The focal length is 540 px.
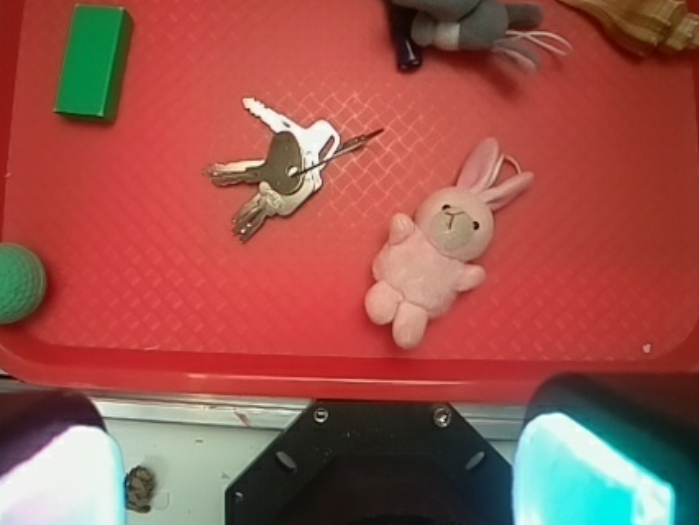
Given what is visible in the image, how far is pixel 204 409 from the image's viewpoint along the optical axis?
279mm

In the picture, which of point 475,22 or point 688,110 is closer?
point 475,22

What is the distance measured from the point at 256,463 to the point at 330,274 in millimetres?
101

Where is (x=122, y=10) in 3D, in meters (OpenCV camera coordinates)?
(-0.122, -0.136, 0.273)

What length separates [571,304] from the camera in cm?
29.3

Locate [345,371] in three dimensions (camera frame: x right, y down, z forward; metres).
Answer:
(-0.002, 0.055, 0.275)

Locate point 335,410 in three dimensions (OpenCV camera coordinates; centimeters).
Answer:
(-0.7, 7.4, 27.3)

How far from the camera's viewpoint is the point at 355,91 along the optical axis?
29.0 centimetres

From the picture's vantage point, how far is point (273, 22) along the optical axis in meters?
0.289

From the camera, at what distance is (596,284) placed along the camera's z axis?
11.56 inches

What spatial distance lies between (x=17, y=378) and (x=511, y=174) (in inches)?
11.18

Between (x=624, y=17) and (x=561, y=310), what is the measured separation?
15.9 centimetres

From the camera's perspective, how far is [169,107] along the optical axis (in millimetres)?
284

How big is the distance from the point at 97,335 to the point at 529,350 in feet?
0.747

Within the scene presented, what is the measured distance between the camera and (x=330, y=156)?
0.937ft

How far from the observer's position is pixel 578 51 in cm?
29.7

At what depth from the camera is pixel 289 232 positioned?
28.5cm

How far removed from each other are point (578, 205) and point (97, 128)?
10.39 inches

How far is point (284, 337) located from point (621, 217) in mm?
190
